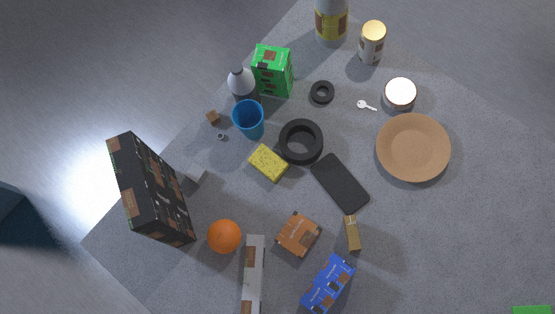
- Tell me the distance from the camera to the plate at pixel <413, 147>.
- 1.20 metres
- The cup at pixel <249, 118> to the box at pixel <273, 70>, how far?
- 0.17 metres
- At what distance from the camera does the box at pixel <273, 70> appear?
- 1.14 metres
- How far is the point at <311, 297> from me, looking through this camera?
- 1.05 metres
